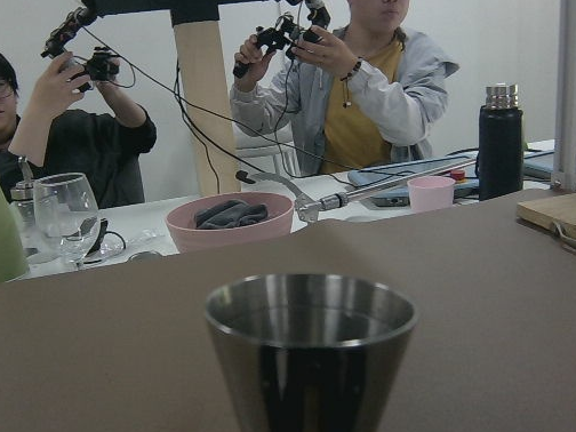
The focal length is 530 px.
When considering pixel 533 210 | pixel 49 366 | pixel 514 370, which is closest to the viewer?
pixel 514 370

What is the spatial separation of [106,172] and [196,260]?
879 millimetres

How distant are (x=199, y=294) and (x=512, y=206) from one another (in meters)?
0.409

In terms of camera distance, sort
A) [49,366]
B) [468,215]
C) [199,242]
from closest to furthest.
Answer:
[49,366] → [468,215] → [199,242]

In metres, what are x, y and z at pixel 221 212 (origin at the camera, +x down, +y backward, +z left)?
(-0.006, -0.773, 0.098)

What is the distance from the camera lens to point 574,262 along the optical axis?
50.6cm

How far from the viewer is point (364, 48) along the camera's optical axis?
5.069 feet

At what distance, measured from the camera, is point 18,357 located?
0.422 meters

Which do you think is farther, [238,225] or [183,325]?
[238,225]

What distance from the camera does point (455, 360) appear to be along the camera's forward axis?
0.372 m

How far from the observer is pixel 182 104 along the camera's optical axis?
3.849ft

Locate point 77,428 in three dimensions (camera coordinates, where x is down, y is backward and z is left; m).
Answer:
(0.135, -0.333, 0.134)

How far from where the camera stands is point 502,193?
2.983 feet

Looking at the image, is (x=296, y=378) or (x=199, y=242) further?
(x=199, y=242)

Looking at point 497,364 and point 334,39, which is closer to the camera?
point 497,364

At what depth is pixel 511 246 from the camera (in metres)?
0.554

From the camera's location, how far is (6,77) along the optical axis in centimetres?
121.4

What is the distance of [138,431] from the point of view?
1.069ft

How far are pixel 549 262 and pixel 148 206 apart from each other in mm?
932

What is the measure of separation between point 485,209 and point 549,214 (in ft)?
0.304

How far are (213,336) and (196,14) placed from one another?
1.071 metres

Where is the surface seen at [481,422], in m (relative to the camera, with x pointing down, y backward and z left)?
(0.119, -0.313, -0.111)

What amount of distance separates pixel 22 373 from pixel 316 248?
1.044 feet
